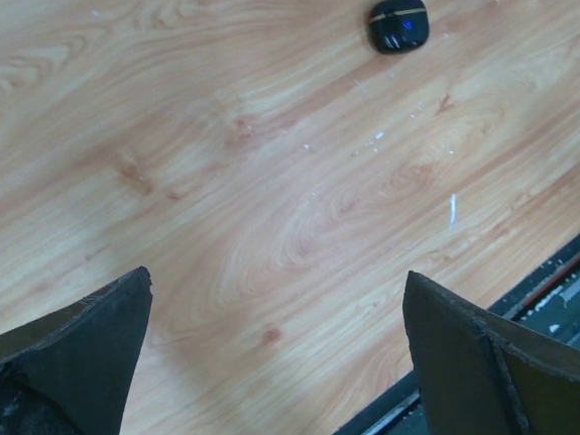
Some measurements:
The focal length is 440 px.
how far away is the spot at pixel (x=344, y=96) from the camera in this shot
The distance from the camera to the spot at pixel (x=344, y=96) is 37.6 cm.
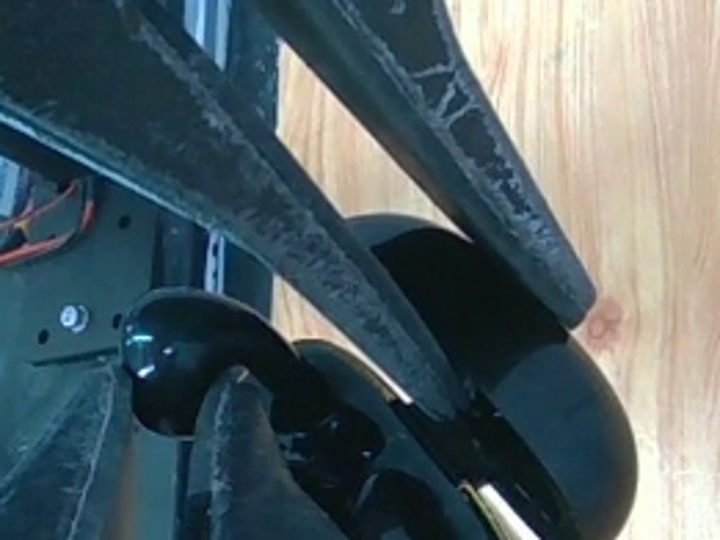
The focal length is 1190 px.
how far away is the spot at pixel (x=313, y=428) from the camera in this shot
The distance from the camera to the spot at pixel (x=313, y=428) is 14.7 cm.
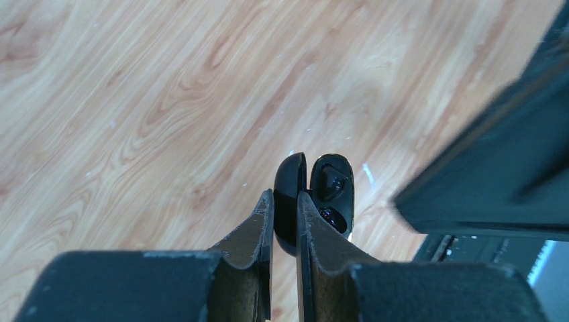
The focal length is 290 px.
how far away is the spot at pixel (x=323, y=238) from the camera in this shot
The distance from the camera to the spot at pixel (x=323, y=238) is 9.0 cm.
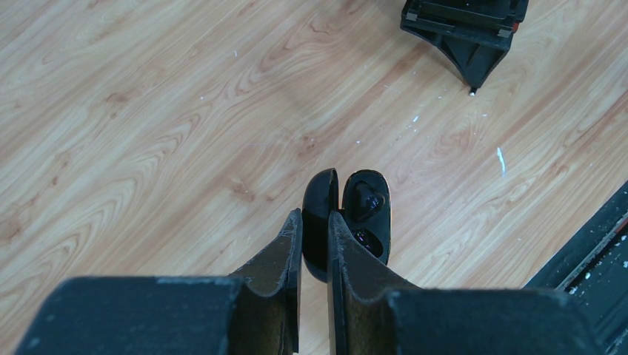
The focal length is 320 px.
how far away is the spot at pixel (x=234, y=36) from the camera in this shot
The distance from the camera to the spot at pixel (x=234, y=36) is 37.2 cm.
